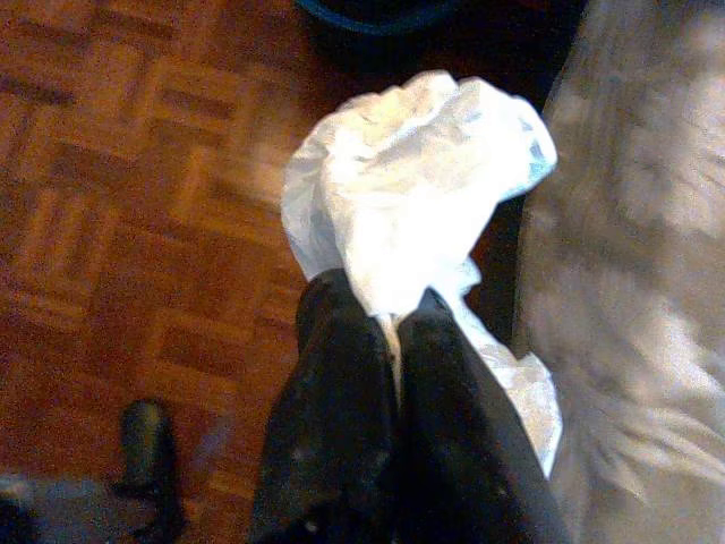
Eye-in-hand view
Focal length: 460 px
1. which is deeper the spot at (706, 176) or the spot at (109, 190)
the spot at (109, 190)
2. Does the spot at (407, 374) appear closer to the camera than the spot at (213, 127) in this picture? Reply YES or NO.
YES
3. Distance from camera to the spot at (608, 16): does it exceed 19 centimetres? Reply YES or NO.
YES
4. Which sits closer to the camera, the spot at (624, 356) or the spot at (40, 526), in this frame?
the spot at (624, 356)
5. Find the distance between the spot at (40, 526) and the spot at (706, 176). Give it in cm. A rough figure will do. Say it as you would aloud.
fifty centimetres
